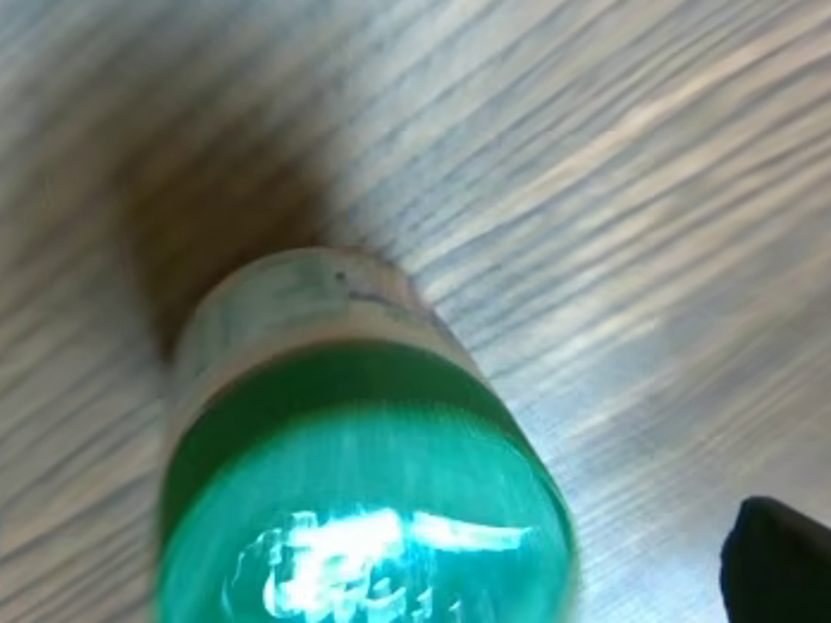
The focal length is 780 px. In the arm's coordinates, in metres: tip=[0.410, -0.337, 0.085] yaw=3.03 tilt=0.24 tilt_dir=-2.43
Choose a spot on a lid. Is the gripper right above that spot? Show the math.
Lid: pixel (361, 483)
Where the gripper would land: (328, 474)
Offset right in the image ≈ 0.005 m
Offset up in the image ≈ -0.001 m
Image right, in the arm's axes = (cos(yaw), sin(yaw)) = (cos(3.03), sin(3.03)) = (-0.994, 0.111)
Image up, in the arm's axes = (-sin(yaw), cos(yaw)) = (-0.111, -0.994)
Move = offset right × image right + offset up × image up = 0.005 × (-0.994, 0.111) + (-0.001) × (-0.111, -0.994) = (-0.005, 0.002) m
Goal = tip + move = (0.410, -0.337) + (-0.005, 0.002) = (0.405, -0.335) m
Distance to move = √((-0.005)² + 0.002²) = 0.005 m
Lined up (within 0.02 m)? 0.005 < 0.02, so yes
